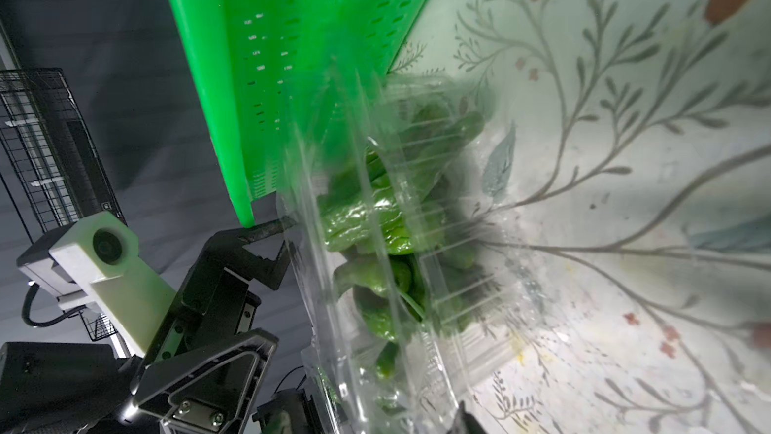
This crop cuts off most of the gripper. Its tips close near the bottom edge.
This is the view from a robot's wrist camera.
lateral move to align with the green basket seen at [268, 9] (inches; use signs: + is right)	-1.3
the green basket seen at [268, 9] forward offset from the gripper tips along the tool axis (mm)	58
